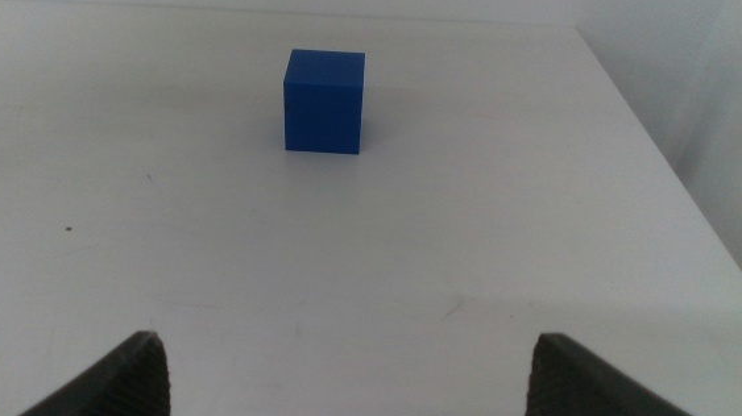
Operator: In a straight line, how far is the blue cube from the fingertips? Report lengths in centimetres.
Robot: 29.8 centimeters
